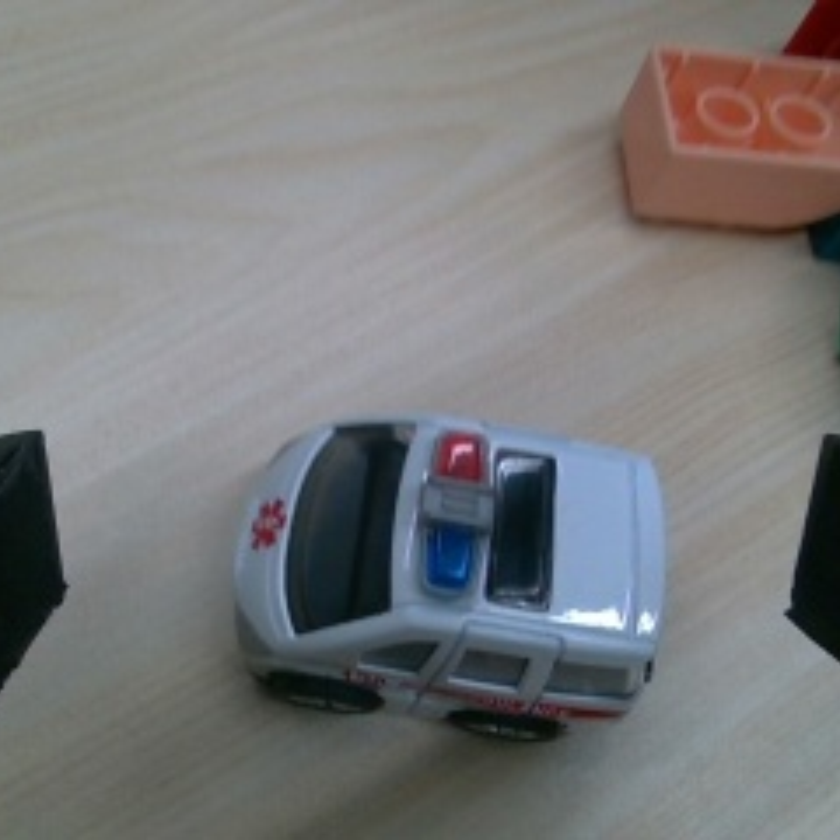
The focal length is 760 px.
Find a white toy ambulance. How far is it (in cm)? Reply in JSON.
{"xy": [453, 561], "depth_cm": 9.3}
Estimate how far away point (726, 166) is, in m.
0.15
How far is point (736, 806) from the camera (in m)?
0.12
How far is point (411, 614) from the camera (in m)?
0.09
